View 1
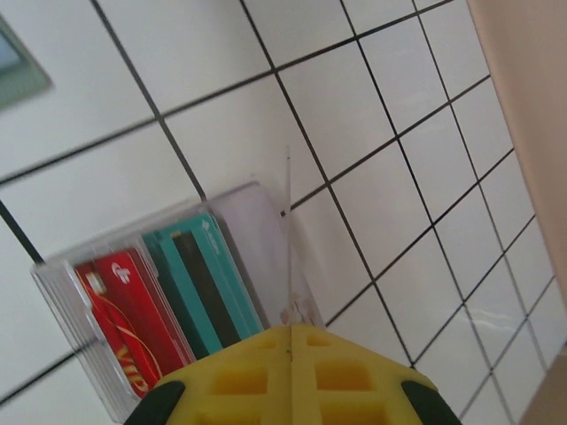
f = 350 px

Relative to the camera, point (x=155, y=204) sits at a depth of 22 cm.
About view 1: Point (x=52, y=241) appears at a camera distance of 19 cm.
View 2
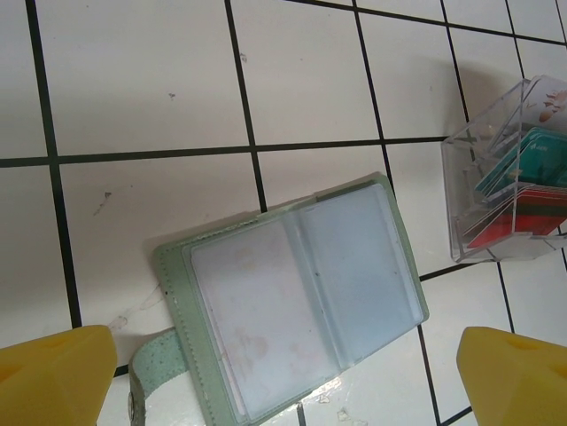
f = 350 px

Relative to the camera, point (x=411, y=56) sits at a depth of 27 cm.
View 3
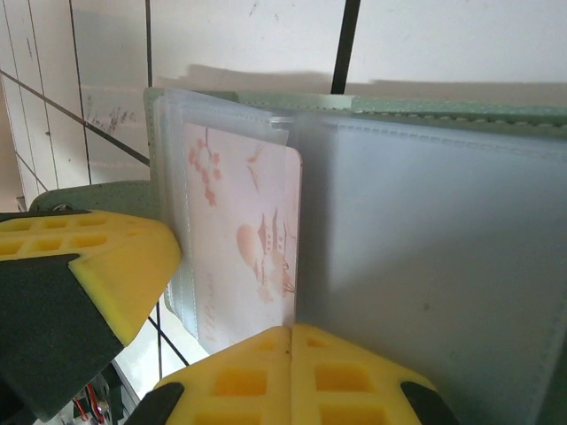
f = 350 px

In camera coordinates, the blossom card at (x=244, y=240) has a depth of 10 cm.
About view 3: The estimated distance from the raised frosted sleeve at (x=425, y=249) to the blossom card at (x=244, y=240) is 5 cm.
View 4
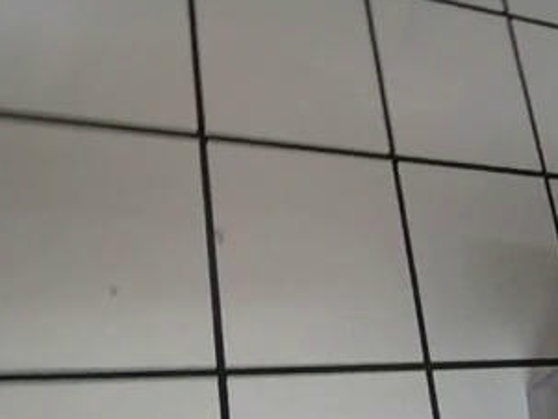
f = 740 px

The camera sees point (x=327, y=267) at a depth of 32 cm.
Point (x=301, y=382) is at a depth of 29 cm.
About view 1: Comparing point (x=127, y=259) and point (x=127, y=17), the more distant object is point (x=127, y=17).
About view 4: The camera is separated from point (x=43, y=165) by 27 cm.
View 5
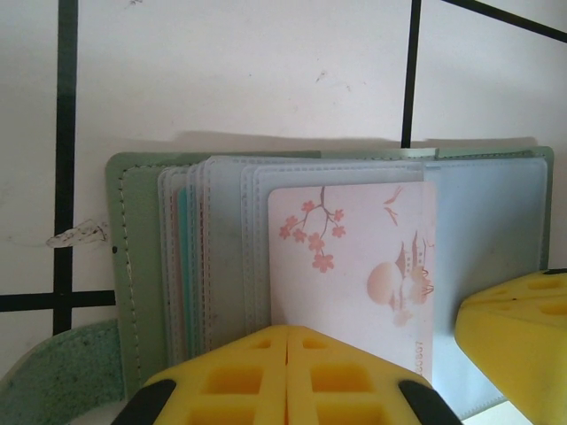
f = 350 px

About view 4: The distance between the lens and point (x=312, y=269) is 32 cm.
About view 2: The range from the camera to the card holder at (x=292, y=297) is 20 cm.
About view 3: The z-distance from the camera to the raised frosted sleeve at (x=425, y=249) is 7 cm.
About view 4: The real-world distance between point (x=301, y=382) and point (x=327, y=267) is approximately 5 cm.
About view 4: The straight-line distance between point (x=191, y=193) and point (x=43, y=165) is 6 cm.
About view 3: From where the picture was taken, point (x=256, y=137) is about 9 cm away.
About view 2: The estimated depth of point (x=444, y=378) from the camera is 24 cm.
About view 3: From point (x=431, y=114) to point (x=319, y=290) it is 5 cm.
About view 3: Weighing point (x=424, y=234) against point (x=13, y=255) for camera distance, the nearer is point (x=424, y=234).
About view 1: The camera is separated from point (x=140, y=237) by 17 cm.
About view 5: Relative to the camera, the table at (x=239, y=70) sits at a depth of 10 cm.
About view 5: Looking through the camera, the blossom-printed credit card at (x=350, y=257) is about 10 cm away.
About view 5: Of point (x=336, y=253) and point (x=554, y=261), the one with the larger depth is point (x=554, y=261).
